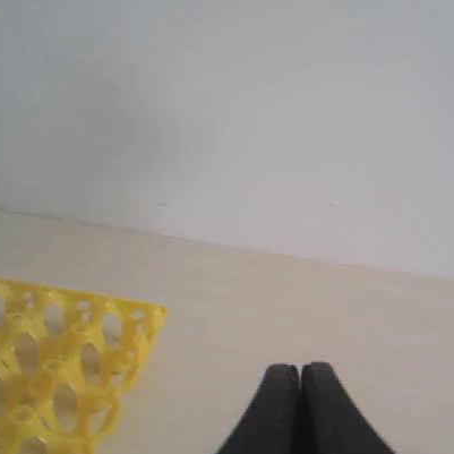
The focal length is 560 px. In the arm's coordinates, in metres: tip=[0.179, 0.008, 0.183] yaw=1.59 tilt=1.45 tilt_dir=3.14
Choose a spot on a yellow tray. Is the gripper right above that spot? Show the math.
Yellow tray: at (16, 391)
Spot straight below the gripper: below the picture
Gap right in the picture: about -0.144 m
Gap up in the picture: about 0.189 m
Picture right, in the arm's axes = (cos(yaw), sin(yaw)) = (cos(1.59), sin(1.59)) = (-0.019, 1.000)
Picture up, in the arm's axes = (-sin(yaw), cos(yaw)) = (-1.000, -0.019)
Move = gap right * picture right + gap up * picture up = -0.144 * (-0.019, 1.000) + 0.189 * (-1.000, -0.019) = (-0.186, -0.148) m
Goal = tip + move = (0.179, 0.008) + (-0.186, -0.148) = (-0.007, -0.140) m
Distance to move = sqrt((-0.186)^2 + (-0.148)^2) = 0.238 m
Lined up (within 0.02 m)? 0.238 >= 0.02, so no
